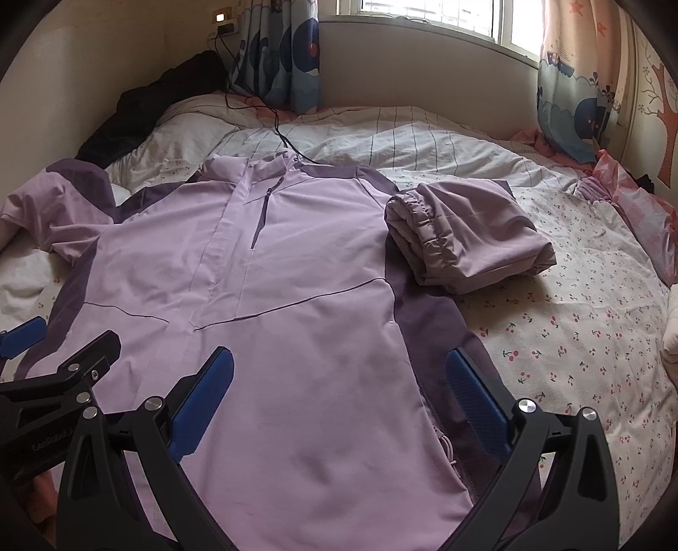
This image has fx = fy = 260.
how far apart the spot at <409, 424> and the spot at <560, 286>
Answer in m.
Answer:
I'd say 0.312 meters.
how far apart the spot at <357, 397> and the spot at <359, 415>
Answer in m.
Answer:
I'd say 0.013 meters.
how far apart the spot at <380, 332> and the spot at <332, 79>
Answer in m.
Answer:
I'd say 0.922 meters.
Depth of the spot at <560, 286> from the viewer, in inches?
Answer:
About 10.9 inches from the camera.
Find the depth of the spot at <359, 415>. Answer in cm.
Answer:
Roughly 15.5 centimeters.
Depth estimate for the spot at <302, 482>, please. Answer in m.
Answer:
0.121 meters, roughly.
